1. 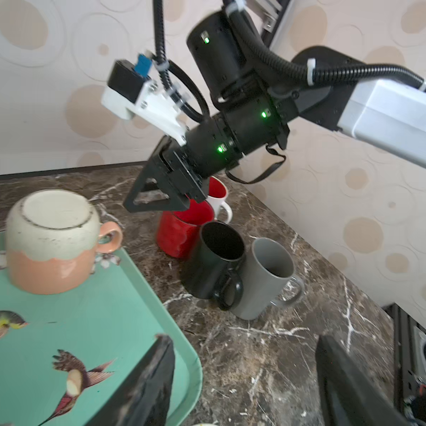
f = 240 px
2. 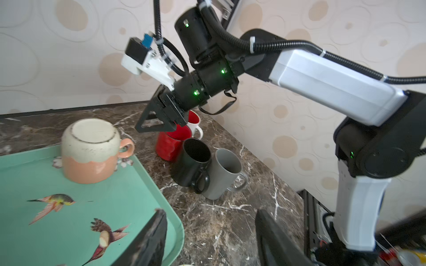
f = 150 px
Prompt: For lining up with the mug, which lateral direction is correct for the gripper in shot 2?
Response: left

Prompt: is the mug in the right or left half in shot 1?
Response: left

